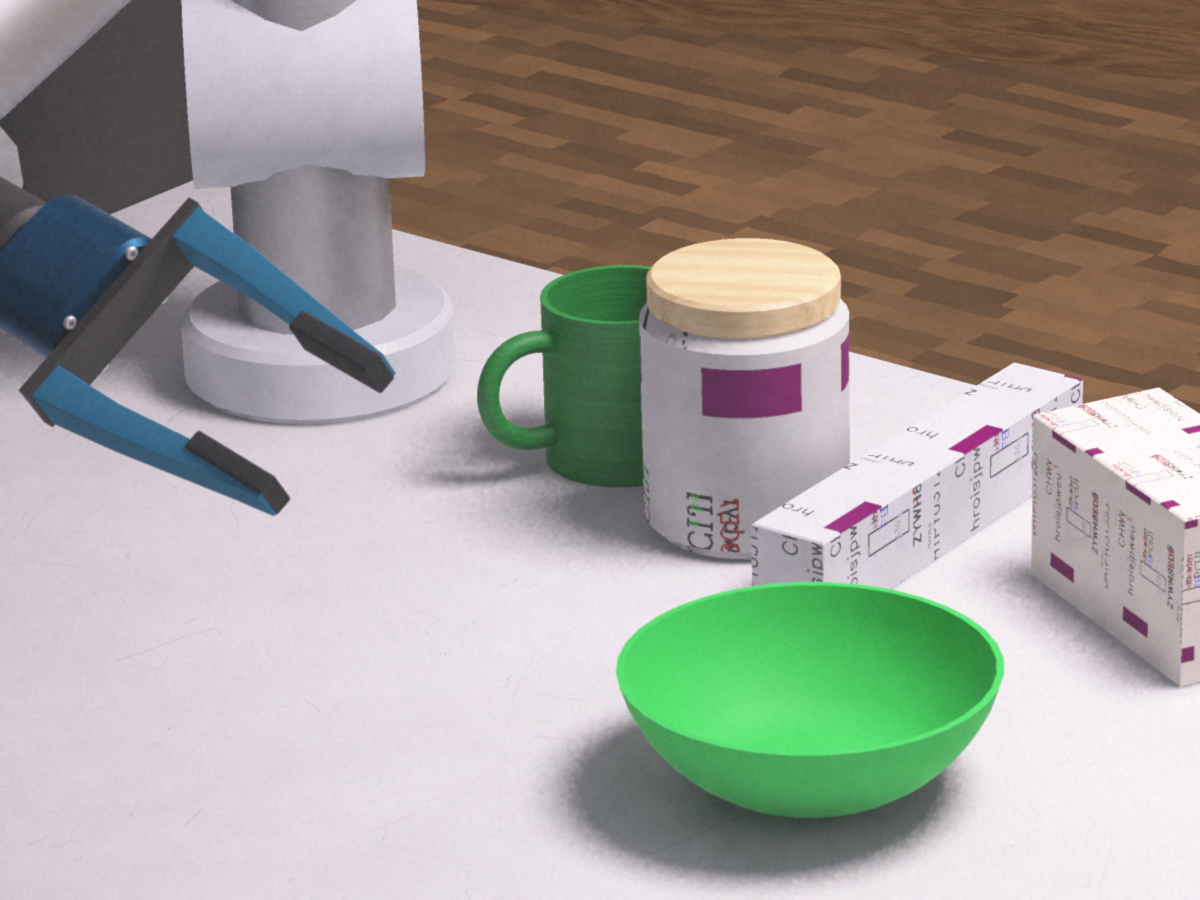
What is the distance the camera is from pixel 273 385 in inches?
79.65

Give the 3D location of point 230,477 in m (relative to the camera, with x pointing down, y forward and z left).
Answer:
(0.010, 1.530, 0.128)

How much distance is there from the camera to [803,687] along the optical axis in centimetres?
174.3

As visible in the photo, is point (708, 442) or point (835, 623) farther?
point (708, 442)

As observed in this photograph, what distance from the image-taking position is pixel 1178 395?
3690 mm

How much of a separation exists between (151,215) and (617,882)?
2.484 feet

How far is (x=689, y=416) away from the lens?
1860 millimetres

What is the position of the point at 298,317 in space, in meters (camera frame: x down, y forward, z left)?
(-0.047, 1.558, 0.106)

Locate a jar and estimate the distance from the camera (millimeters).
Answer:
(740,387), 1846 millimeters

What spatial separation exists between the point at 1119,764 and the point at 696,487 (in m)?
0.25

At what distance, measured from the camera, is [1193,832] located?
5.421ft

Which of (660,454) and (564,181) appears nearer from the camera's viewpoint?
(660,454)

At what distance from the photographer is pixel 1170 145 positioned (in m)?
4.25

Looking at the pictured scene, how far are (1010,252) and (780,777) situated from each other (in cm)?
241.7

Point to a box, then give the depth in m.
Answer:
(1124, 521), 1.777 m

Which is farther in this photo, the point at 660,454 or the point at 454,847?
the point at 660,454

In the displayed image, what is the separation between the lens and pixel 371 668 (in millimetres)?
1799

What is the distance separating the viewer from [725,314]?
1838 millimetres

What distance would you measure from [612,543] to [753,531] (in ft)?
0.34
